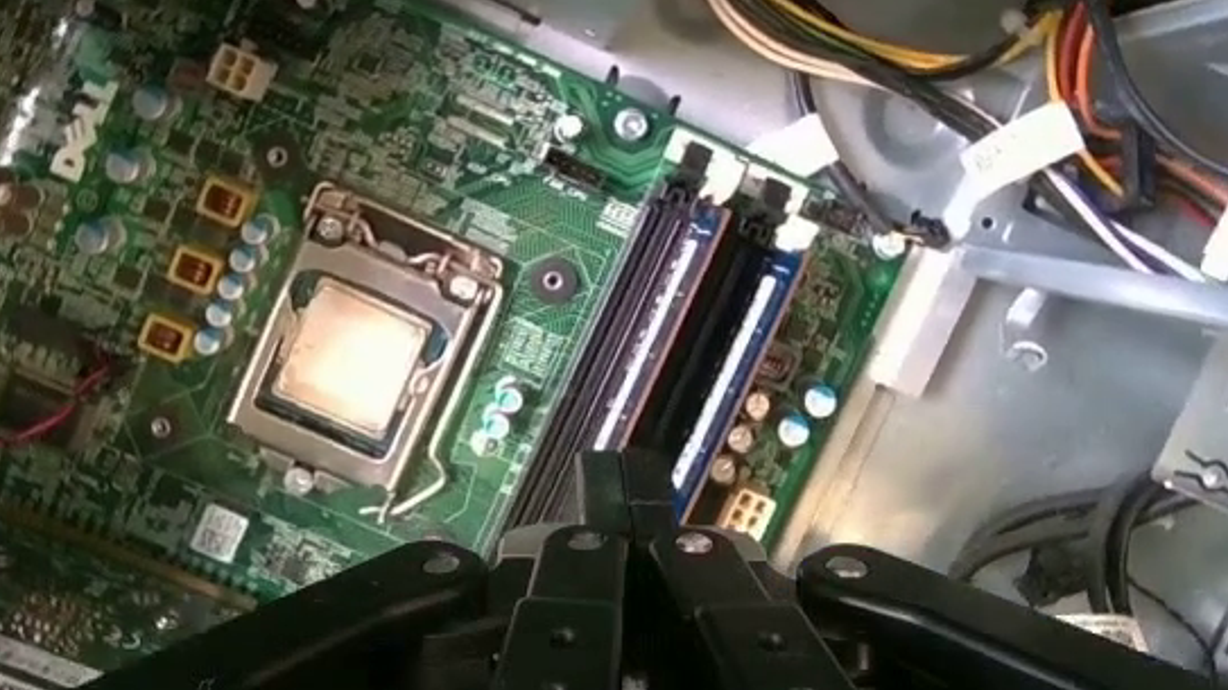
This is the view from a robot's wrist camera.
Operator: open gripper how much for the processor socket at (x=385, y=308)? Answer in a sentence.
Robot: I'd say 5.0 cm.
Operator: please estimate depth for the processor socket at (x=385, y=308)
Tell me briefly.
Robot: Maybe 22.1 cm.
Operator: What's the depth to the motherboard? Tell me briefly.
Robot: Maybe 21.9 cm.
